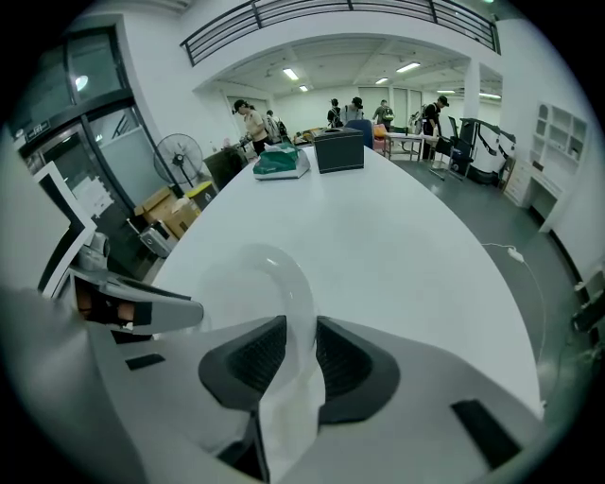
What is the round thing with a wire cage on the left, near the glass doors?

It is a large electric fan.

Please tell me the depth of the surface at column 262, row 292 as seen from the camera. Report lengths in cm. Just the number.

13.7

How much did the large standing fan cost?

I can't tell what the fan cost from a photo.

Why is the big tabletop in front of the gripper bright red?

The big tabletop isn't red; it is white.

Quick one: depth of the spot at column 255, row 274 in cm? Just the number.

14.7

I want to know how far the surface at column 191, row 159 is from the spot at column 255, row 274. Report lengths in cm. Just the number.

280.8

